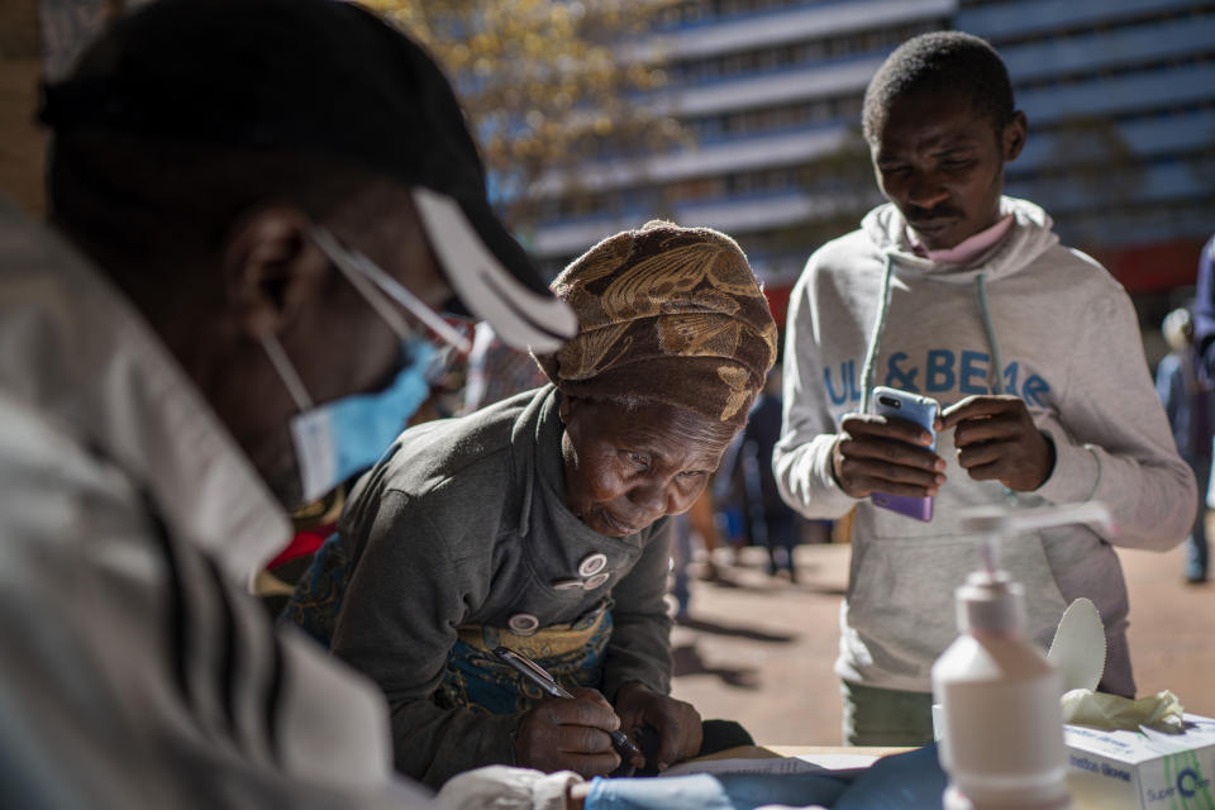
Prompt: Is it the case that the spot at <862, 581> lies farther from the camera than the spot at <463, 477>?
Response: Yes

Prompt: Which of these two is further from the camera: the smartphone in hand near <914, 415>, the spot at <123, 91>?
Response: The smartphone in hand near <914, 415>

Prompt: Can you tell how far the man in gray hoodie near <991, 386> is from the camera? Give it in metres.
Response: 1.78 m

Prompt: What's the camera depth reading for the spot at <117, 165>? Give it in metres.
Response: 1.08 m

